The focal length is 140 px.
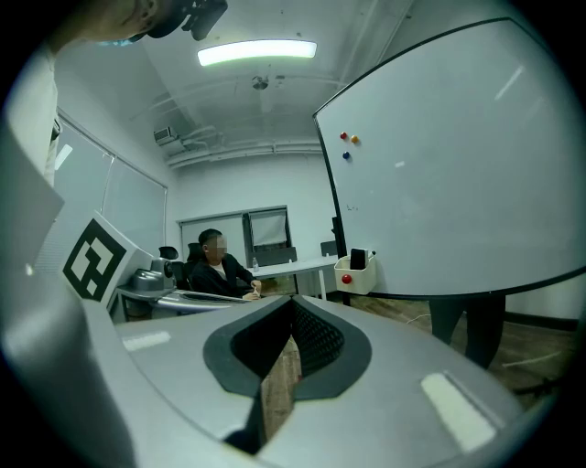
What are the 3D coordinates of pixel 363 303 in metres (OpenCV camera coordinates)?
(1.088, 1.124, 1.866)

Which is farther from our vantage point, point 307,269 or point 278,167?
point 278,167

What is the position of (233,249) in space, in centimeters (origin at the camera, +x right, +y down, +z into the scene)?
(-109.0, 33.6, 236.8)

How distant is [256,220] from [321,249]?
1303 mm

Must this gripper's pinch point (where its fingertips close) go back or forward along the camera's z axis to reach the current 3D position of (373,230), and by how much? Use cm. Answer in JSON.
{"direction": "forward", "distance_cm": 33.8}

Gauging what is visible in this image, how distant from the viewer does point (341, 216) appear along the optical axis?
1.796ft

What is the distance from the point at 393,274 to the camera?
39.0 centimetres

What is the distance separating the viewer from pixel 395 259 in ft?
1.268

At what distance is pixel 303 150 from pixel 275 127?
74.7cm

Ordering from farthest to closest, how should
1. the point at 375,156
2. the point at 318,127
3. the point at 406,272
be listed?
1. the point at 318,127
2. the point at 375,156
3. the point at 406,272

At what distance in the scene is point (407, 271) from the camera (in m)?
0.353

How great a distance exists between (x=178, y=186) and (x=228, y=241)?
157.8cm

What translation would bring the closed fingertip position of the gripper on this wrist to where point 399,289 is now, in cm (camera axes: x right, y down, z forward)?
(35.6, 13.8, 26.5)

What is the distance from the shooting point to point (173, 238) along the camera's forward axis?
2.073 meters

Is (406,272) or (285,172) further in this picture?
(285,172)

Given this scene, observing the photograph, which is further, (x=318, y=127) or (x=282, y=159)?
(x=282, y=159)

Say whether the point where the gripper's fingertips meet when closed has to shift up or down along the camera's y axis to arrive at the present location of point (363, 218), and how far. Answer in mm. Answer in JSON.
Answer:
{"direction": "up", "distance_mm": 102}

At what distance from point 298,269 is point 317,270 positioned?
0.253 m

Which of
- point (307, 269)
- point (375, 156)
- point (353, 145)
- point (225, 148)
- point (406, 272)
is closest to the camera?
point (406, 272)

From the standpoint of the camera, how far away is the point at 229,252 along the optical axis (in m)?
2.354

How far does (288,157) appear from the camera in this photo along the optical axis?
2490 millimetres

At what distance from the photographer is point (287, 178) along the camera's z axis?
2.474 metres

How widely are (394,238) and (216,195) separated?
8.789 ft

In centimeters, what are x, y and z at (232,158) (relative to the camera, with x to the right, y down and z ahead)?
(-117.7, -140.0, 235.3)

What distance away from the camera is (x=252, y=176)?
2.393 meters

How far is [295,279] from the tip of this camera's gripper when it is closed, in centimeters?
250.6

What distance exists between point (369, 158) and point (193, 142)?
2.788 metres
